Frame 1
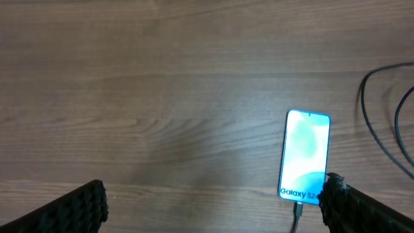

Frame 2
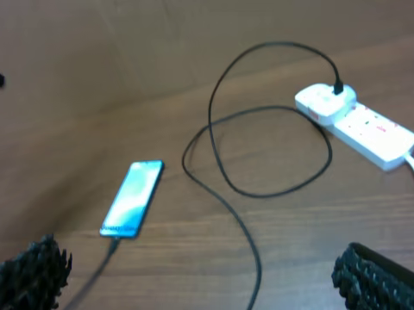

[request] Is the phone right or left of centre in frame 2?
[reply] left
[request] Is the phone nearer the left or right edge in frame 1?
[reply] right
